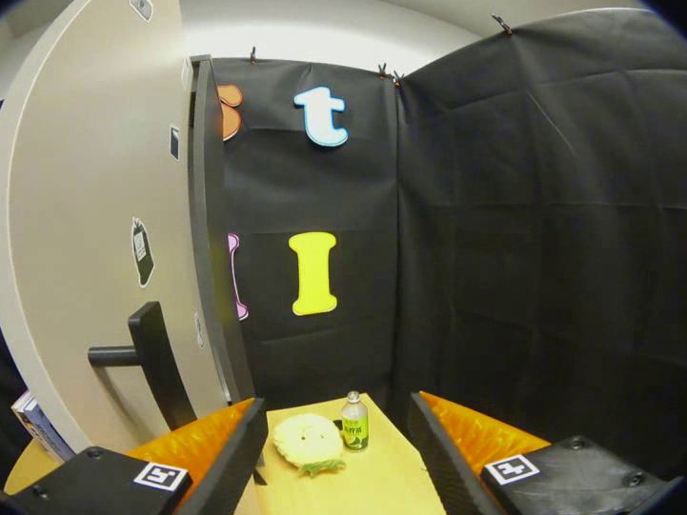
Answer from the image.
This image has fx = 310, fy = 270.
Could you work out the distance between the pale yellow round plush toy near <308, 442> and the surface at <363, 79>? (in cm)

131.6 cm

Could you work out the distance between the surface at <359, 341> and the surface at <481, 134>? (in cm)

88.7 cm

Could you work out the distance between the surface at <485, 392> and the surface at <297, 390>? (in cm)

65.6 cm

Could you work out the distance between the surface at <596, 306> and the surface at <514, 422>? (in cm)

49.5 cm

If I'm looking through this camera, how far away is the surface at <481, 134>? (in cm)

79.5 cm

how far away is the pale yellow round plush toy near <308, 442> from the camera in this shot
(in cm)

58.2 cm

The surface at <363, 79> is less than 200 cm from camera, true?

Yep

